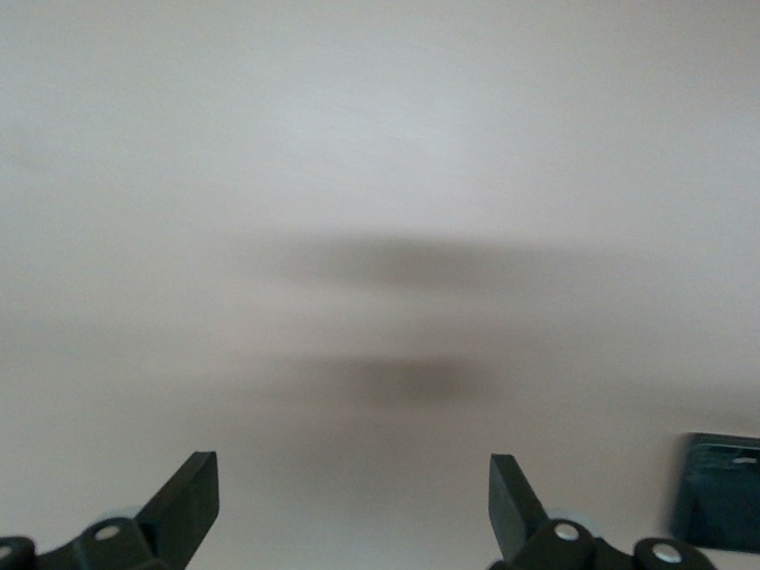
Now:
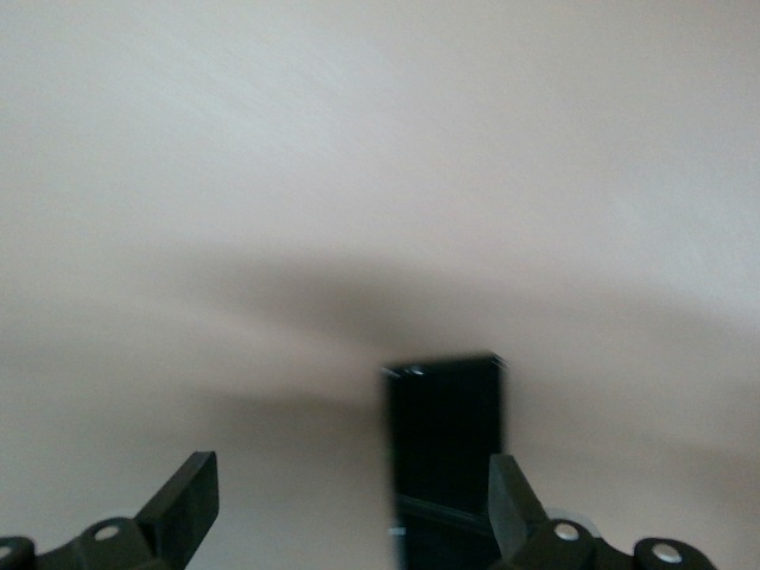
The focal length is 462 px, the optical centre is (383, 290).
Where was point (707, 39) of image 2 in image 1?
out of view
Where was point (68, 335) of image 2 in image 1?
[424, 438]
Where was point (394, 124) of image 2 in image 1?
[660, 242]
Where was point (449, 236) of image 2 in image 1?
[715, 319]
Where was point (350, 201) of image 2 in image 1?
[629, 307]
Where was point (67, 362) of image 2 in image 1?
[424, 457]
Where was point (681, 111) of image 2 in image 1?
out of view
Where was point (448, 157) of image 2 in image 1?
[708, 258]
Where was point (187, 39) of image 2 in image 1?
[495, 217]
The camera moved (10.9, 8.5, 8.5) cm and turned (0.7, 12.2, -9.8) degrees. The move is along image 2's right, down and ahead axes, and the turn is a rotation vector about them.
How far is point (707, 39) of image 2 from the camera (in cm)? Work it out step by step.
In image 1: out of view, so can't triangulate
Estimated depth ≈ 25.0 cm
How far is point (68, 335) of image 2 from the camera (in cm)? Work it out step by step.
In image 1: (424, 438)
Lens distortion: small
Without the rotation = (424, 438) rotated by (-0.7, -12.2, 9.8) degrees = (299, 442)
Disparity in x = 299 - 68 = 231 px
Pixels from centre = 299 - 383 = -84 px
Depth = (focal length · move right - pixels from centre · move ahead) / disparity = (462 · 10.9 - (-84) · 8.5) / 231 = (5035.8 - (-714)) / 231 = 5749.8 / 231 = 24.9 cm
